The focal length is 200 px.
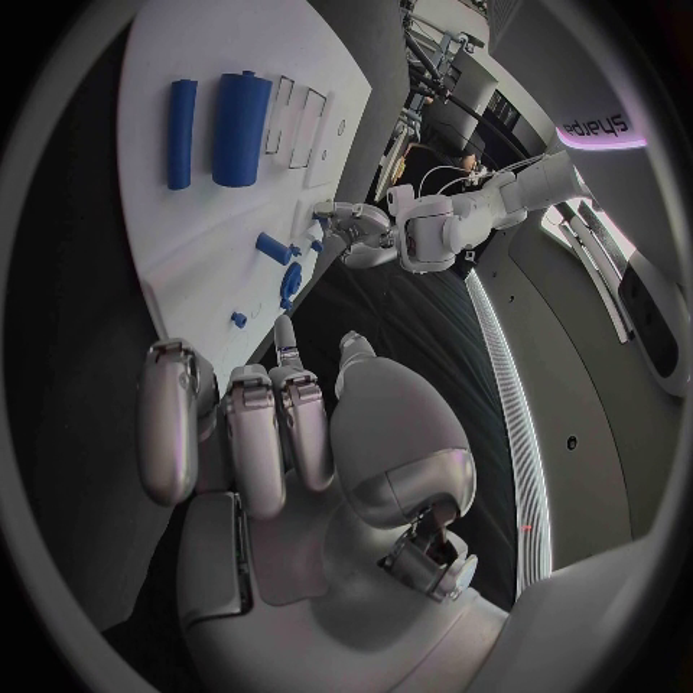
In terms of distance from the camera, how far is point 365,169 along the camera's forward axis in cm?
52.3

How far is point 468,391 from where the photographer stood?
1.313m

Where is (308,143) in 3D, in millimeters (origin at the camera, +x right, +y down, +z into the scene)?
(-35, -170, 161)

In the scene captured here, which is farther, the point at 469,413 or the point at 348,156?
the point at 469,413

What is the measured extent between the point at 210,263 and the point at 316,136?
175mm

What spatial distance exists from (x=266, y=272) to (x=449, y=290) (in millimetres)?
2538

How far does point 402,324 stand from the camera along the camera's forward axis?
1.391m

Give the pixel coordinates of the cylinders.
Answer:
[241, 129]

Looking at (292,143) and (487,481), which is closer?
(292,143)

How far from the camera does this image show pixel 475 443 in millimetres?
1071

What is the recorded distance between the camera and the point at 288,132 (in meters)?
0.131

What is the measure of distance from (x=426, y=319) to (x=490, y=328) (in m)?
1.206

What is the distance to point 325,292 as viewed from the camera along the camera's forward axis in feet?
4.050

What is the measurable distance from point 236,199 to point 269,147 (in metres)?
0.046

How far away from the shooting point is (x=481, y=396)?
4.468 ft

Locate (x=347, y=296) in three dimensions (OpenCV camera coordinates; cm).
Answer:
(4.1, -26.6, 130.0)

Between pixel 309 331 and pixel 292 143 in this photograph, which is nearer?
pixel 292 143

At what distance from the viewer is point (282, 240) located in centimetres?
25.9
